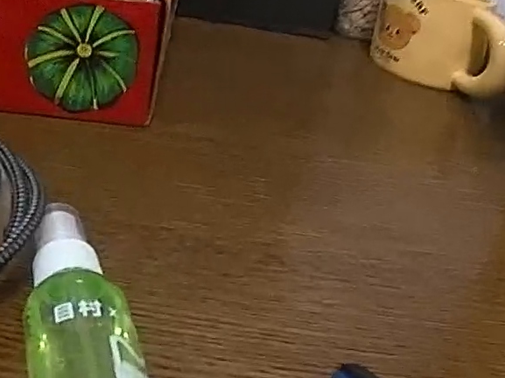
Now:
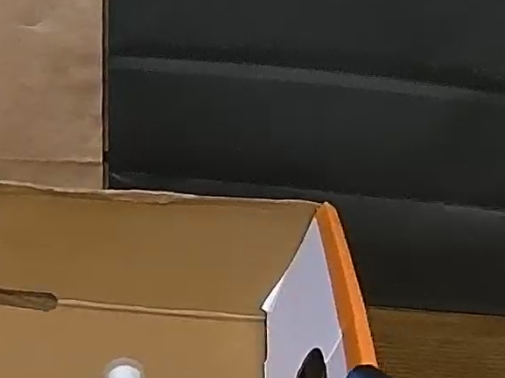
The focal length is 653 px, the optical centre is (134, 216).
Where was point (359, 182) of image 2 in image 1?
out of view
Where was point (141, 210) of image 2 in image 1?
out of view
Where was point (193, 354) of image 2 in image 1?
hidden
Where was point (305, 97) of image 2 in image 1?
out of view
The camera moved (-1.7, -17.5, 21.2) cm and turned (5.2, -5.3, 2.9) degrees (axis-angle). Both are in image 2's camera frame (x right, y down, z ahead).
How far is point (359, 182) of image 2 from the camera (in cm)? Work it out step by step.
In image 1: out of view, so can't triangulate
Estimated depth ≈ 32.3 cm
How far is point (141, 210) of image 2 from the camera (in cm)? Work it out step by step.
In image 1: out of view, so can't triangulate
Estimated depth ≈ 31.6 cm
